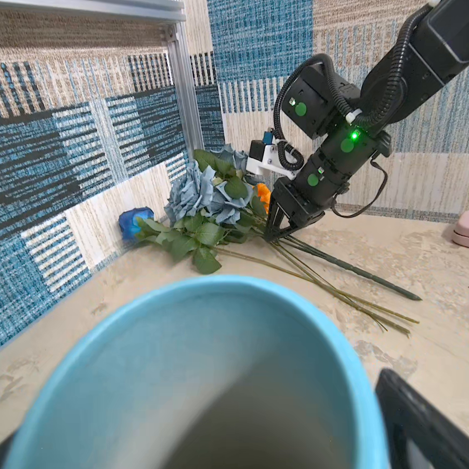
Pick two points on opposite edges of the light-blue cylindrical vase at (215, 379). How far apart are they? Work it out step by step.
Real size: about 7.1 cm
Edge pixels: (48, 379), (366, 379)
Size in the image = 366 - 48 = 318 px
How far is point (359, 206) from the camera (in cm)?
61.0
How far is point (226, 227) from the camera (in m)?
0.473
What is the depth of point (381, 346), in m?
0.304
